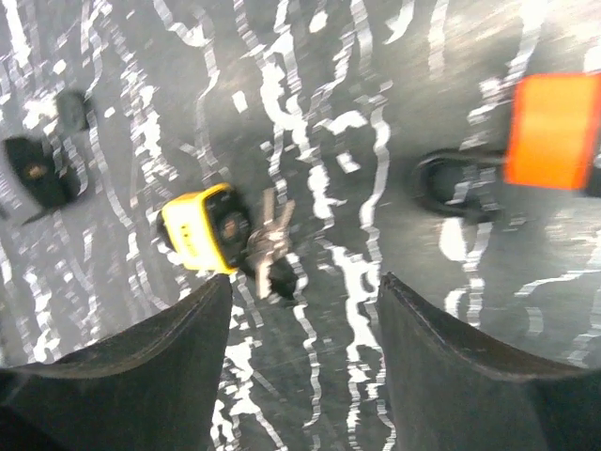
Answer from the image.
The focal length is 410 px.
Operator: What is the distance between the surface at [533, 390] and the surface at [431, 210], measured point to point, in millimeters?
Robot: approx. 159 millimeters
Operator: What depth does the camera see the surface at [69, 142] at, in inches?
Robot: approx. 11.6 inches
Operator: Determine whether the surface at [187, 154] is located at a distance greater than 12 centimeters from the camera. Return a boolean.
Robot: true
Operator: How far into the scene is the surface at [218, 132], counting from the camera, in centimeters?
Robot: approx. 23.7 centimeters
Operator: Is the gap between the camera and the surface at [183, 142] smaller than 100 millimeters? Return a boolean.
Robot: false
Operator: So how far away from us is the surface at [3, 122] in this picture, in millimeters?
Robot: approx. 319 millimeters
